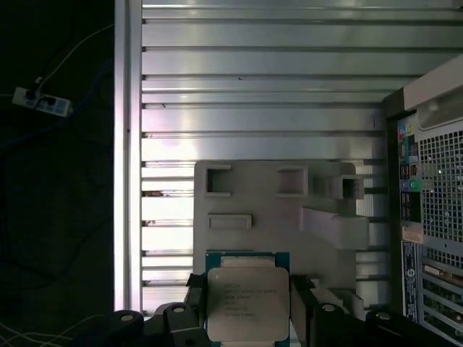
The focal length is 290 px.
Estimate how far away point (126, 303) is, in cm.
37.7
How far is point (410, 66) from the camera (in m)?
0.399
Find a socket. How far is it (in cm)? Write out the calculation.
Position in the image: (60, 108)
Edges: (13, 94), (70, 109)
Size in the image = sqrt((70 - 13)^2 + (109 - 94)^2) = 59 px
Physical size ≈ 24.0 cm
Depth = focal length * physical size / size in the image = 290 * 24.0 / 59 = 118.0 cm
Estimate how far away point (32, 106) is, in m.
1.167
